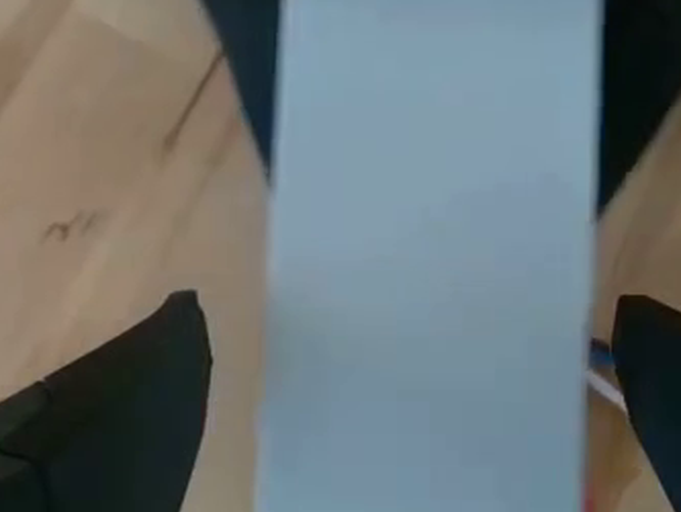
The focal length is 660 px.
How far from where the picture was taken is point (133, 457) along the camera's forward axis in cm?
7.8

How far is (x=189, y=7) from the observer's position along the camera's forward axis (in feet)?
0.561

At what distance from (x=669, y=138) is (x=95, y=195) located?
0.139 meters

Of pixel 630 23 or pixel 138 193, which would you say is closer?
pixel 630 23

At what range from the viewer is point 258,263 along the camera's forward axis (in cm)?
16.0

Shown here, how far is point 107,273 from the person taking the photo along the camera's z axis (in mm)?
166

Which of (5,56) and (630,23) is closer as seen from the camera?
(630,23)

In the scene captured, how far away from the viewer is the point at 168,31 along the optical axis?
17.1 centimetres

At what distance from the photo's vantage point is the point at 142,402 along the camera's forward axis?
3.08 inches

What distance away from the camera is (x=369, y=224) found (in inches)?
3.94

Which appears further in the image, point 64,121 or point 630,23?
point 64,121

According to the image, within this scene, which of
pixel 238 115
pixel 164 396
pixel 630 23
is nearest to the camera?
pixel 164 396

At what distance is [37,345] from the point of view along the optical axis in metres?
0.166

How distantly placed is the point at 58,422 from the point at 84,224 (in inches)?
4.38

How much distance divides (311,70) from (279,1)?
14mm

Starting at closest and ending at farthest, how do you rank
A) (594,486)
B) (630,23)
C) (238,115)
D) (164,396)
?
(164,396) < (630,23) < (594,486) < (238,115)

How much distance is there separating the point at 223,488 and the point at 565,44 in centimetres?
11.8

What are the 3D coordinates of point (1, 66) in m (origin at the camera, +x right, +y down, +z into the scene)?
(-0.091, -0.051, 0.177)

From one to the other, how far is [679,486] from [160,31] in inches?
5.98

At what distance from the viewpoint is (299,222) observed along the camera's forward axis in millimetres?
101

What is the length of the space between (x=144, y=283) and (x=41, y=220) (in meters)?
0.033

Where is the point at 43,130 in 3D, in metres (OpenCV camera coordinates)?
(-0.077, -0.033, 0.173)

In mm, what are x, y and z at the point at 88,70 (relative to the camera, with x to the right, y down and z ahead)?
(-66, -48, 173)
